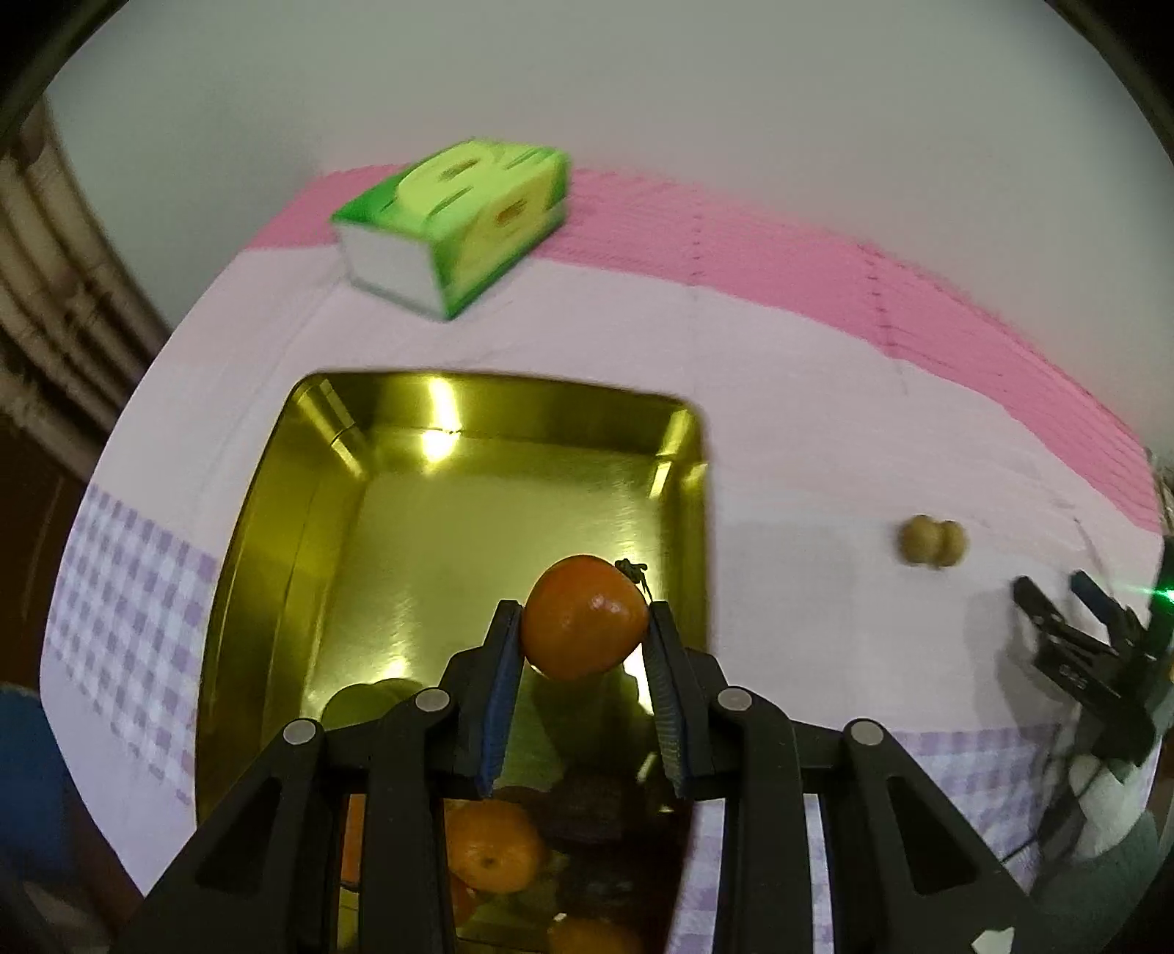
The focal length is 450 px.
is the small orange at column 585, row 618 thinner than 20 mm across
no
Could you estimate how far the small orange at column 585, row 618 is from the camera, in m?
0.103 m
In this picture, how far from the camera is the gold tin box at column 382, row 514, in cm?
19.4 cm
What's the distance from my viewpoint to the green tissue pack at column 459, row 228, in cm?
20.4 cm
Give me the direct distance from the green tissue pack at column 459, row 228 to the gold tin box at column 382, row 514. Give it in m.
0.154 m
